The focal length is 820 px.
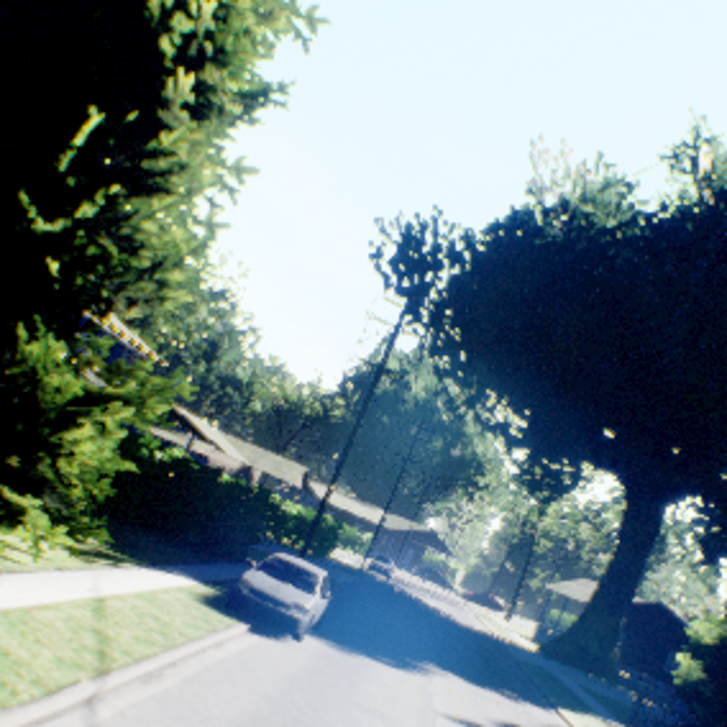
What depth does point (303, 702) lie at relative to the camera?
41.5 ft

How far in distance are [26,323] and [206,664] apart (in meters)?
9.01

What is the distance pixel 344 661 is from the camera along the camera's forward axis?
18.0m

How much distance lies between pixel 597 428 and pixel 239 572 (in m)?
29.5

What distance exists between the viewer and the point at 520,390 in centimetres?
4918

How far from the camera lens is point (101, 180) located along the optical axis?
17.2 m

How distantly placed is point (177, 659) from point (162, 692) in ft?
6.32

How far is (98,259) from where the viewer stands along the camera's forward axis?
52.6ft

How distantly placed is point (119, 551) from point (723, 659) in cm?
1901

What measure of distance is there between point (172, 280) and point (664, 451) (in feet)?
126

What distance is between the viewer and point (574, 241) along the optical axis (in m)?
53.3

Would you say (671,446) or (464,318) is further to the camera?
(464,318)

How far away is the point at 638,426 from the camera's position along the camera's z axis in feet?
150

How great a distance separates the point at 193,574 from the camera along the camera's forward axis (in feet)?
70.9

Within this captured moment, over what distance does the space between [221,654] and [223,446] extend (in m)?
62.3

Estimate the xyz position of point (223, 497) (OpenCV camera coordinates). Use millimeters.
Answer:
(-5108, 5151, 30110)

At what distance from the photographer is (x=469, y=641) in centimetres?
3749

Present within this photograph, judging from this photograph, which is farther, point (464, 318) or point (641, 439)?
point (464, 318)

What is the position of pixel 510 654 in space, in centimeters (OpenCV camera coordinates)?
(757, 1495, 3961)

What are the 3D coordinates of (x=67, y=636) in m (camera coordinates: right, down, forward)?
(-4.00, 3.75, 10.81)
